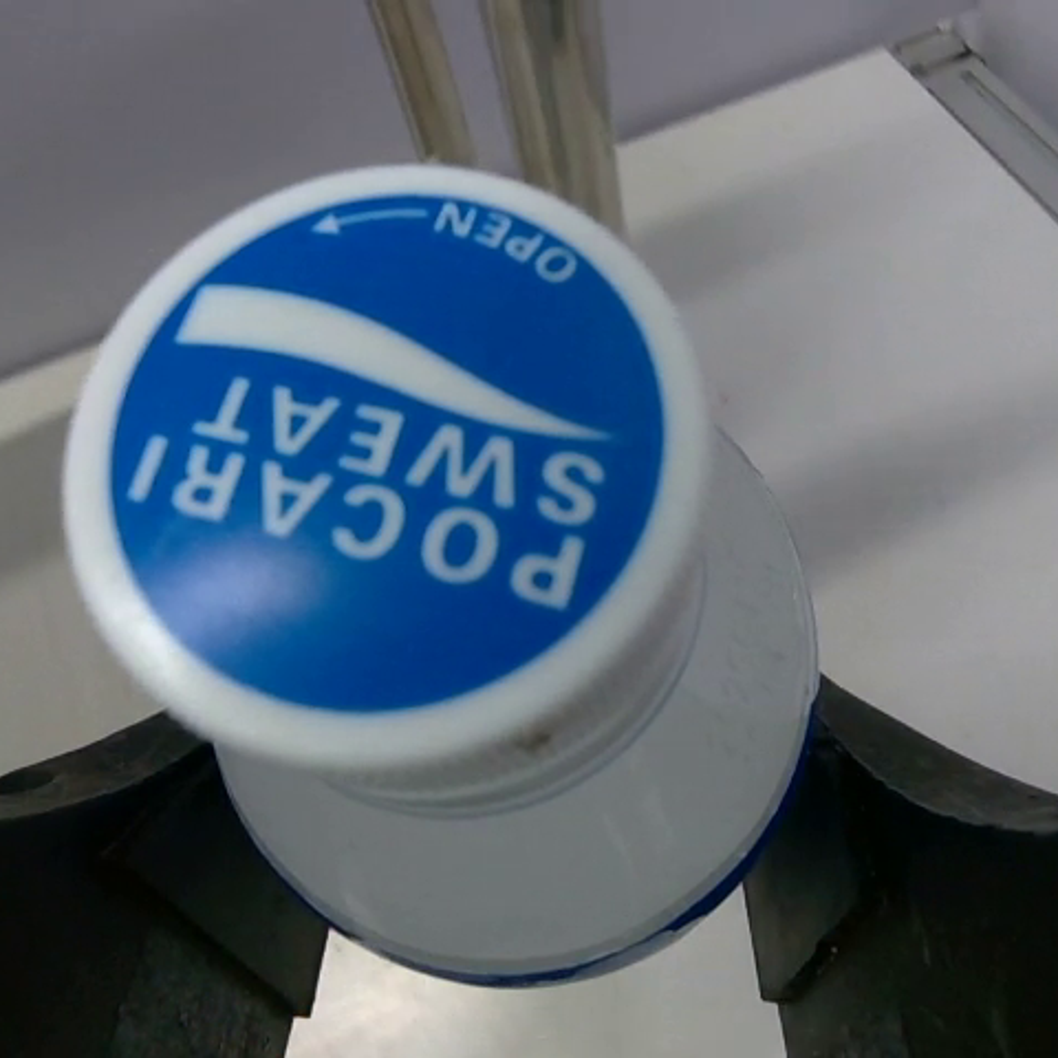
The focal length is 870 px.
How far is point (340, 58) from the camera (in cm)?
43.7
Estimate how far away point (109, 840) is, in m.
0.067
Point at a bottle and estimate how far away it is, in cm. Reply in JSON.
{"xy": [422, 534], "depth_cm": 5.2}
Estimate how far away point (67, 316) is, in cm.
50.2
